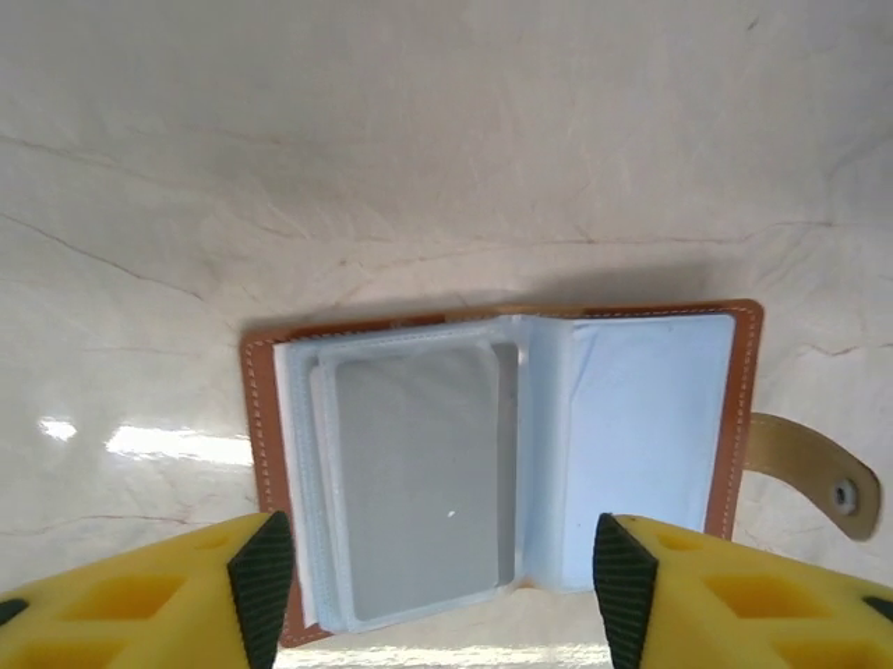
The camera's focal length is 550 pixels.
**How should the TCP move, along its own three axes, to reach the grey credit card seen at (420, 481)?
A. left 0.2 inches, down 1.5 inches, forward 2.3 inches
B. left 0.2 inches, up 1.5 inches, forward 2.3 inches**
A

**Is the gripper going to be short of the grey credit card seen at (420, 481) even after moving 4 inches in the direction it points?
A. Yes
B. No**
B

